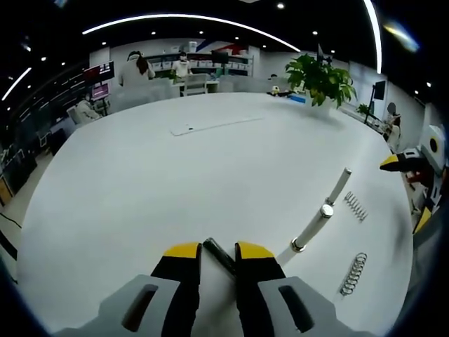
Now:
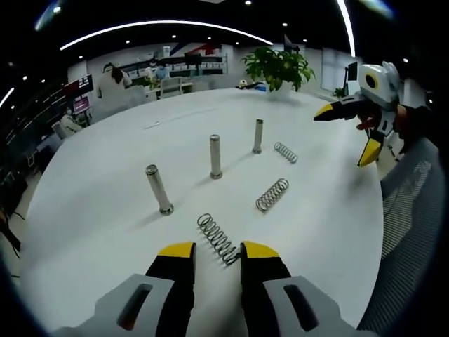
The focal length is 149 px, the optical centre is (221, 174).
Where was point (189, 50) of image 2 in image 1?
[215, 48]
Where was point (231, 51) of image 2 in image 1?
[258, 54]
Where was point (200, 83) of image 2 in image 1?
[225, 83]
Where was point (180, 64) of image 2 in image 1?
[206, 61]
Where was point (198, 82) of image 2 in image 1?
[223, 81]
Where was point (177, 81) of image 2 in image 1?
[202, 78]
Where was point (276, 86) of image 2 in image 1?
[318, 101]
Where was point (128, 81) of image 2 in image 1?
[151, 72]
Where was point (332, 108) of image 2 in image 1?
[398, 160]
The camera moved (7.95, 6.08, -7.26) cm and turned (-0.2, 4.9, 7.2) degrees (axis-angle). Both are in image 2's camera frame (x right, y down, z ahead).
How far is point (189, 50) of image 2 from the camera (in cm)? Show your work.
Match in image 1: (215, 48)
Lens distortion: too large to triangulate
Depth by eye ~ 428.7 cm
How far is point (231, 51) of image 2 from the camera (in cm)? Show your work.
Match in image 1: (258, 54)
Lens distortion: too large to triangulate
Depth by eye ~ 500.4 cm
